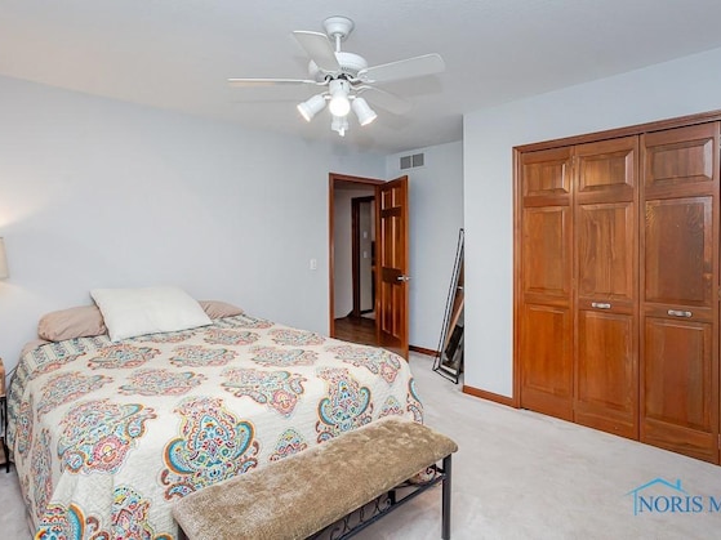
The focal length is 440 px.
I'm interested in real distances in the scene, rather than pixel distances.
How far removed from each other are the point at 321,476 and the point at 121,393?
2.90 feet

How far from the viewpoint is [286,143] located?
169 inches

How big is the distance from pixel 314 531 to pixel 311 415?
0.55 metres

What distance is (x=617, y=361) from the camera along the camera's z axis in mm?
2915

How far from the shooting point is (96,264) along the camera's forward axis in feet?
10.4

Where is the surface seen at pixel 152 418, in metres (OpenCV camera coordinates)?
(-0.75, 0.53, 1.58)

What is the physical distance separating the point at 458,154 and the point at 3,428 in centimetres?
438

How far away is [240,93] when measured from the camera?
3103 mm

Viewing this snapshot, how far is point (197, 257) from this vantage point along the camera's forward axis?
12.1 ft

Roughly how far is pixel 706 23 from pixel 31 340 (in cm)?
432

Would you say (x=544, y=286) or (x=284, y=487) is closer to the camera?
(x=284, y=487)

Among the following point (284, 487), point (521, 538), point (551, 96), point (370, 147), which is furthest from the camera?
point (370, 147)

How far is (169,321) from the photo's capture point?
298 centimetres

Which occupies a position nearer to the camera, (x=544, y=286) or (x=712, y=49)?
(x=712, y=49)

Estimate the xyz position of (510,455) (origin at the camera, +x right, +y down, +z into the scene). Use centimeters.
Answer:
(92, 114, 270)

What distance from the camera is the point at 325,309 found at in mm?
4673

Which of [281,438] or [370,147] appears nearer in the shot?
[281,438]

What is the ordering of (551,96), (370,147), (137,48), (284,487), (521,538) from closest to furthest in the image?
(284,487) → (521,538) → (137,48) → (551,96) → (370,147)

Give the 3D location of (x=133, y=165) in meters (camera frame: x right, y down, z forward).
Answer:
(-1.73, -0.80, 3.34)

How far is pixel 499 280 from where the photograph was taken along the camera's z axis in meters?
3.57

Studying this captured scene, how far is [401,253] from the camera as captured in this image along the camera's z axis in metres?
4.78

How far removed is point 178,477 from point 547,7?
2511 mm

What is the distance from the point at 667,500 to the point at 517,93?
268 cm
